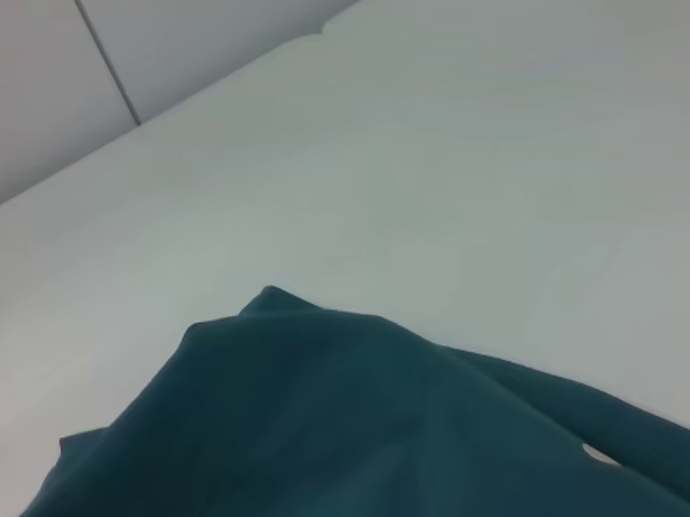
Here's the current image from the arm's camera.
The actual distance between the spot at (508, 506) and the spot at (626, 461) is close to 39 mm.
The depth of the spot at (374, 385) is 342 mm.
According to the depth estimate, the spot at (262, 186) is 556 mm from the camera.
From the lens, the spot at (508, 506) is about 289 mm away.
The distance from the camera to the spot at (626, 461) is 293 mm.
